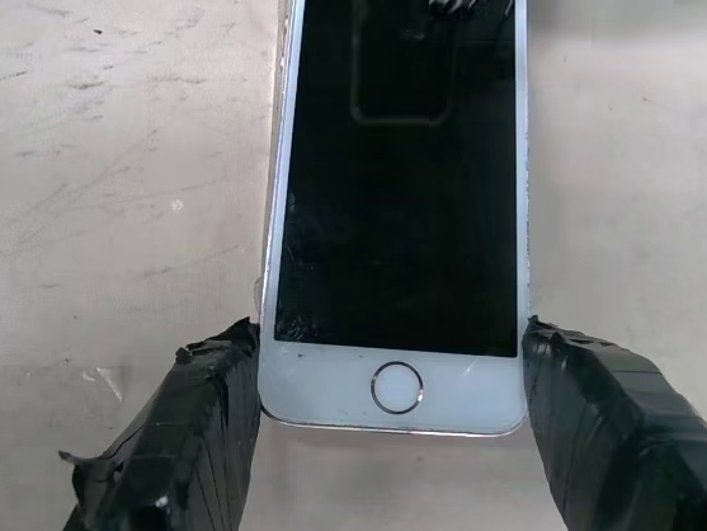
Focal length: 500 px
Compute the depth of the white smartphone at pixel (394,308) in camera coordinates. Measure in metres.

0.100 m

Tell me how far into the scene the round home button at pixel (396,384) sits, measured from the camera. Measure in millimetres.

98 mm

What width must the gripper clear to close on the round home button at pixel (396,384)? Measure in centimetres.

1.0 cm

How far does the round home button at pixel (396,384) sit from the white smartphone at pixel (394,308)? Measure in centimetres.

1.5 cm

